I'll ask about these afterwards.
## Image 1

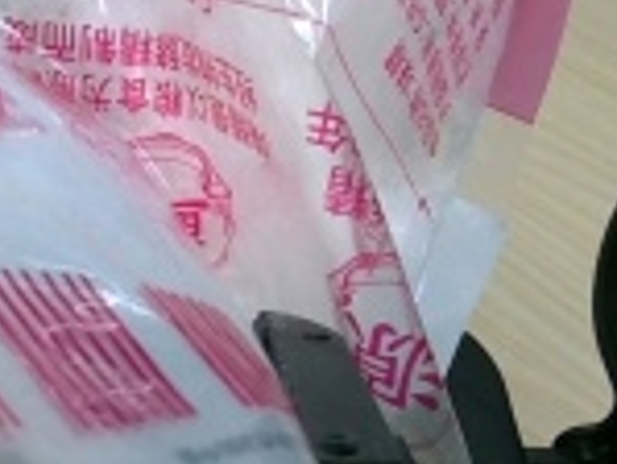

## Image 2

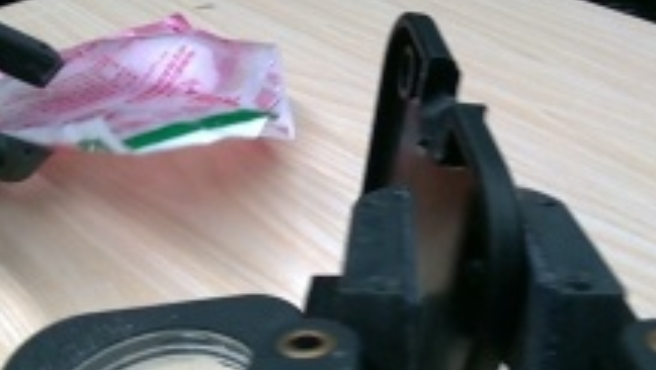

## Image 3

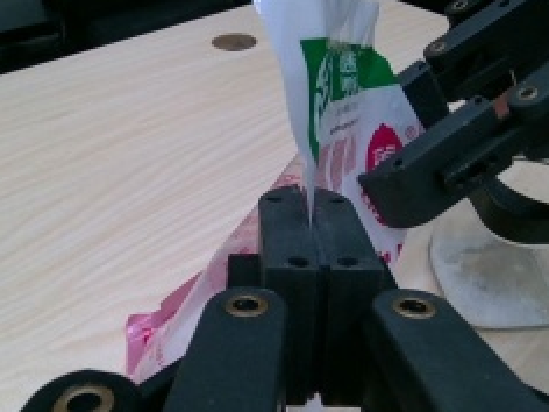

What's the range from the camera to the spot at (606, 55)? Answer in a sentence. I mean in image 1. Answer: It's roughly 40.2 cm from the lens.
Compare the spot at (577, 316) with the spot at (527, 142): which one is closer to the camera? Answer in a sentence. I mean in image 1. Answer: That's the spot at (577, 316).
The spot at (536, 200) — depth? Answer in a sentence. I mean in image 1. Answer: I'd say 31.6 cm.
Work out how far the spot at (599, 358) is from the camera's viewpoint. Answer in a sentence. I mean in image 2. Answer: It's 7.1 cm away.
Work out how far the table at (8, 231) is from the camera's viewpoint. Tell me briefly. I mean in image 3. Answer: Roughly 32.3 cm.
